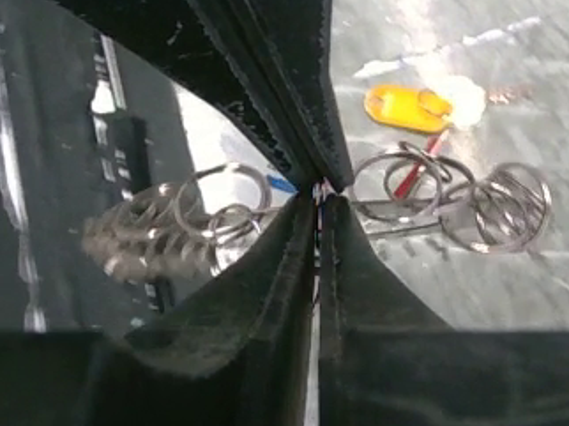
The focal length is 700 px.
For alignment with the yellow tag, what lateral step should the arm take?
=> 1.5 inches right
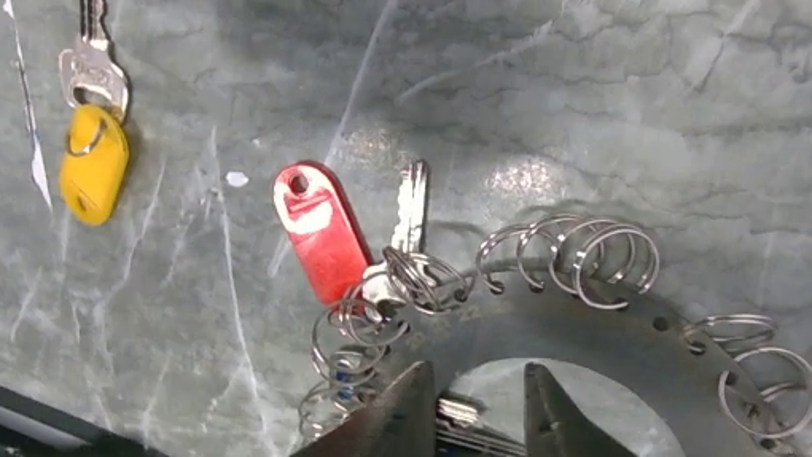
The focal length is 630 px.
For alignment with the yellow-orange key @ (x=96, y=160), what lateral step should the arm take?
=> 5.0 inches left
